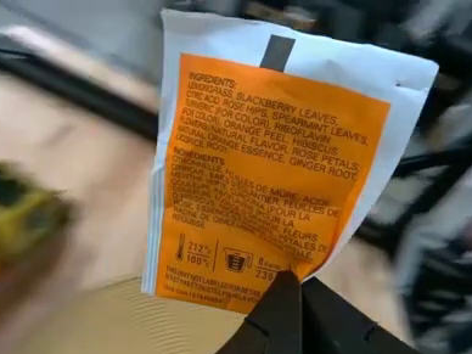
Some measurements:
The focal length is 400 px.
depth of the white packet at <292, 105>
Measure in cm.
10.3 centimetres

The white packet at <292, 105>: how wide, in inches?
2.5 inches

